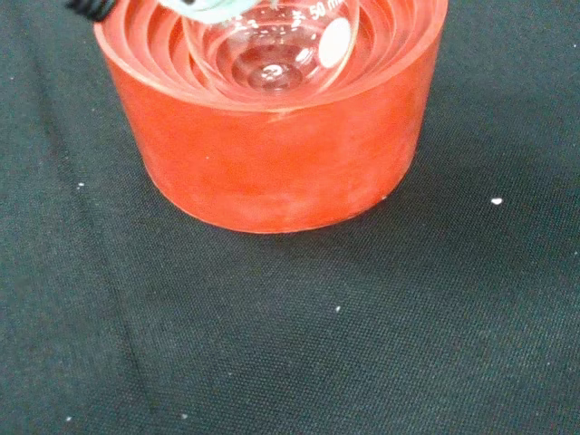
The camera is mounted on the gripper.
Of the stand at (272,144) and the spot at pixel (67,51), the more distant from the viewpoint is the spot at pixel (67,51).
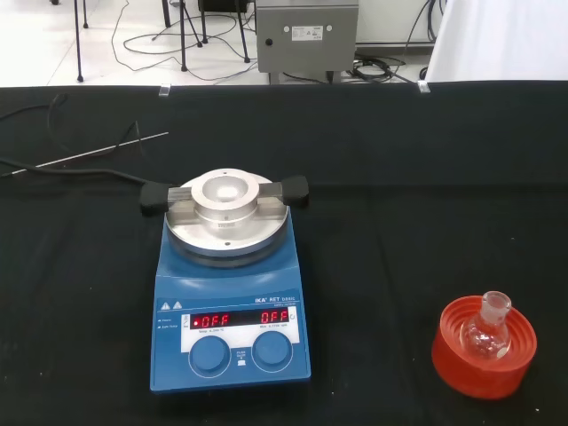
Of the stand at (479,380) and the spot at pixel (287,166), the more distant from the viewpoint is the spot at pixel (287,166).
